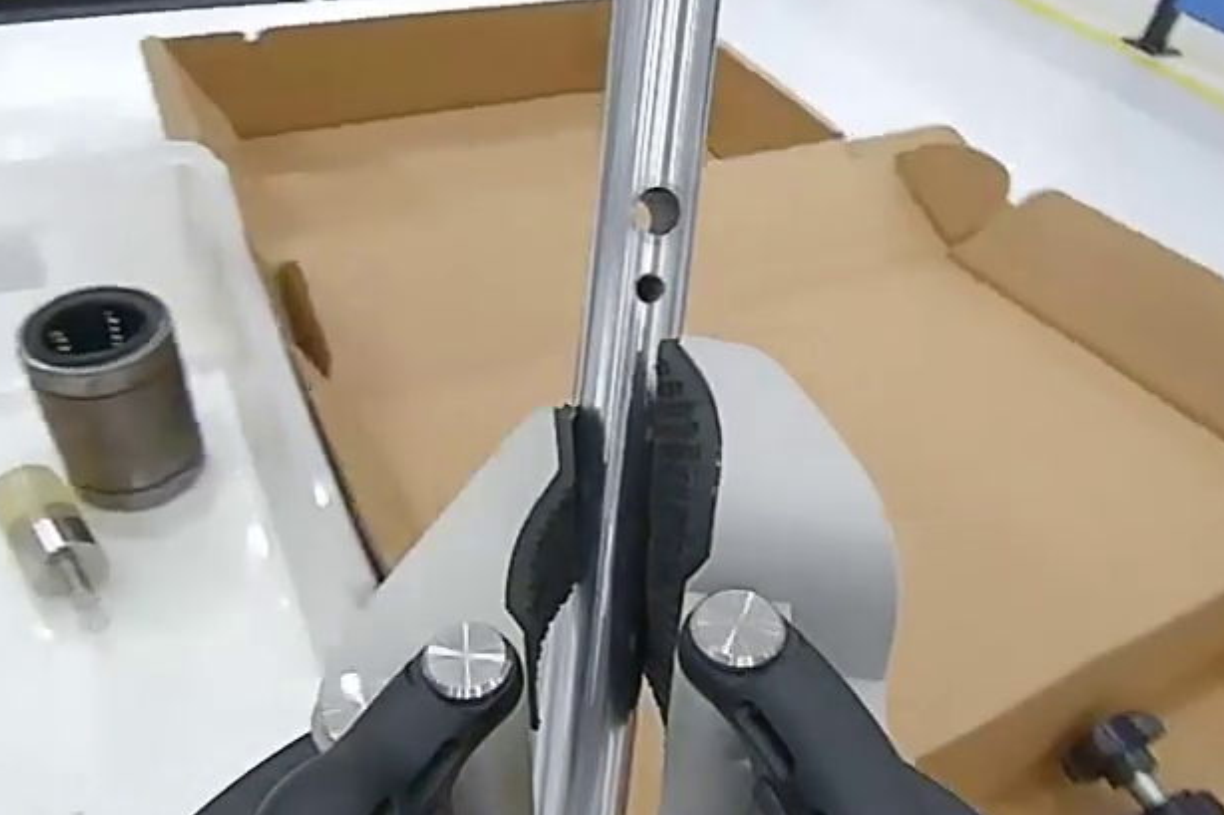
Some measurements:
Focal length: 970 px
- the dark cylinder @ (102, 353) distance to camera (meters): 0.317
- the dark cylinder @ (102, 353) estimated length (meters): 0.080
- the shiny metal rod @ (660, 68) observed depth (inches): 4.7
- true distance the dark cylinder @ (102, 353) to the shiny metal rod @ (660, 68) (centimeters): 26.8
